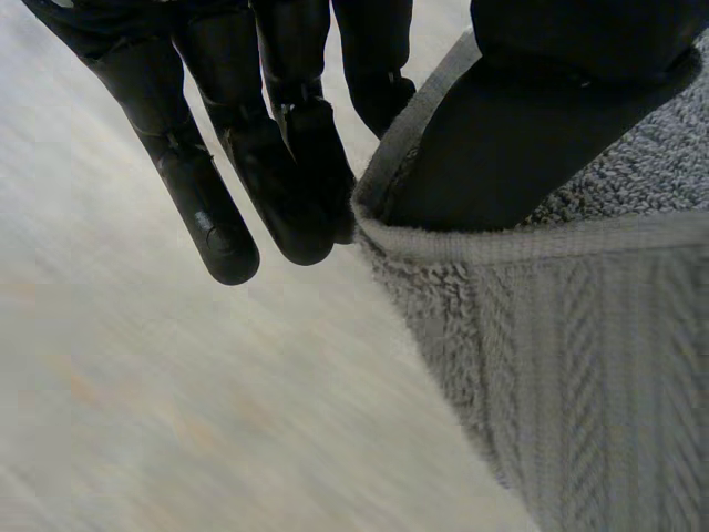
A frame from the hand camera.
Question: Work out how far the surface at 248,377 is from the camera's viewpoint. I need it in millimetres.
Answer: 528 mm.

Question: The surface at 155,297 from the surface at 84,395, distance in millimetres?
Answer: 138 mm.

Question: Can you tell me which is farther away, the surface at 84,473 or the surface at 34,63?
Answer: The surface at 34,63.

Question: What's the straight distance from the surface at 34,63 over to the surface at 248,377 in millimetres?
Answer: 570 mm.

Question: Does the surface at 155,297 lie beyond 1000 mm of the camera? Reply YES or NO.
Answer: NO.

